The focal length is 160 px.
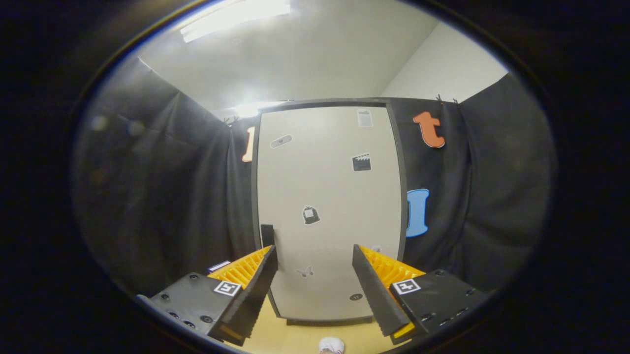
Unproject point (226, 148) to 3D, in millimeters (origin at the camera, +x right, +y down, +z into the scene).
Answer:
(-705, -303, 1059)

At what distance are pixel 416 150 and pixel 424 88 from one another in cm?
83.3

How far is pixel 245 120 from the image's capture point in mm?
1148

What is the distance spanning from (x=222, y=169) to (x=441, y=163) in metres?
1.484

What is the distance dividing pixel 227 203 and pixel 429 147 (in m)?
1.436

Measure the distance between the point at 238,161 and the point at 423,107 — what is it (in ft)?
4.637

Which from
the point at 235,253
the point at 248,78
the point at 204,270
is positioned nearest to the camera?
the point at 204,270

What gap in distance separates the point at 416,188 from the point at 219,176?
1285mm

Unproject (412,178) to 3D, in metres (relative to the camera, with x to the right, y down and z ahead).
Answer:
(0.555, -0.036, 0.847)

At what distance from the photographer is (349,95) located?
191.6 centimetres

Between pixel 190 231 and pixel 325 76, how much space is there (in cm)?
217.4

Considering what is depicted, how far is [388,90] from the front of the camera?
5.201 ft

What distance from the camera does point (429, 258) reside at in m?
0.777

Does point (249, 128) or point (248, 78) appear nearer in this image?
point (249, 128)

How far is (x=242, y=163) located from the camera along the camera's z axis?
105.5cm

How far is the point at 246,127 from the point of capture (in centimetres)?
112.6

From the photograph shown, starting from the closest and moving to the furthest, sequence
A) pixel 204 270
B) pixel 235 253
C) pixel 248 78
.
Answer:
pixel 204 270 < pixel 235 253 < pixel 248 78

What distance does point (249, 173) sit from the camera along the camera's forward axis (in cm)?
103.4

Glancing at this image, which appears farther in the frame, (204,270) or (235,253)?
(235,253)

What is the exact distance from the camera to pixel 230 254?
3.011 feet

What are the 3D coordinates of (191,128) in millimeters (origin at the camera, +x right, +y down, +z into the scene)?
(-802, -400, 717)

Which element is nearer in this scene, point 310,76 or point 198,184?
point 198,184

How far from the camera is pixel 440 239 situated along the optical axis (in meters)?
0.761
